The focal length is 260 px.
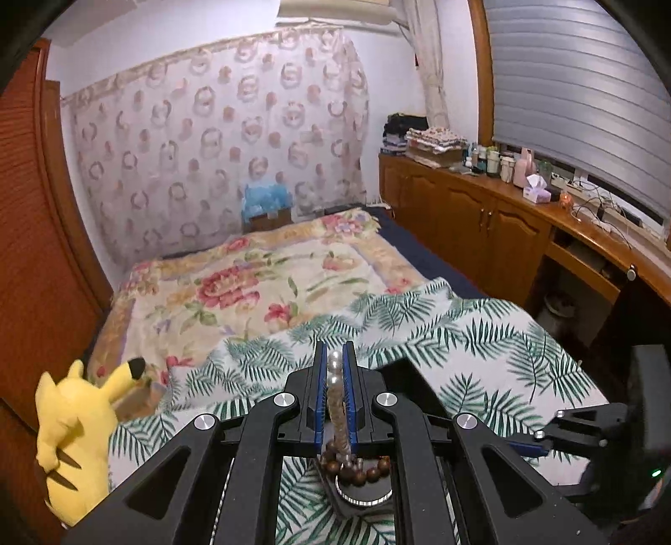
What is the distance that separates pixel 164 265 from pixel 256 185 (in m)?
0.98

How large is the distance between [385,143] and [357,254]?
4.494 ft

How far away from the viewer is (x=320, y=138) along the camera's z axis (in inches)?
68.08

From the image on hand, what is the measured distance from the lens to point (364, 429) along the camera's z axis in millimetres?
68

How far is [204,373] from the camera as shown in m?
0.55

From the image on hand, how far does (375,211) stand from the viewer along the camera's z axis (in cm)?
141.7

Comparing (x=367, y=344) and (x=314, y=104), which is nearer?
(x=367, y=344)

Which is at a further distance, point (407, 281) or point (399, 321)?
point (407, 281)

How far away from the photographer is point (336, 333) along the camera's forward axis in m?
0.72

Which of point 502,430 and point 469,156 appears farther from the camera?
point 469,156

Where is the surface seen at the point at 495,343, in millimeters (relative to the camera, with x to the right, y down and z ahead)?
(239, 86, 325)

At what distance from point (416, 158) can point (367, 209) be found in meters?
0.63

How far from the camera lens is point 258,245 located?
1208mm

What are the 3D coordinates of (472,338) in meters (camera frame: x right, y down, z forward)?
(0.203, 0.078, 0.338)

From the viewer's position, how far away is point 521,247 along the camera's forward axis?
103.8cm

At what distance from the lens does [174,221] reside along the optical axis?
163.9 cm

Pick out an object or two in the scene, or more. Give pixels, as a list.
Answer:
- yellow Pikachu plush [76, 423]

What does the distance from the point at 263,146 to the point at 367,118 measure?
85.0cm
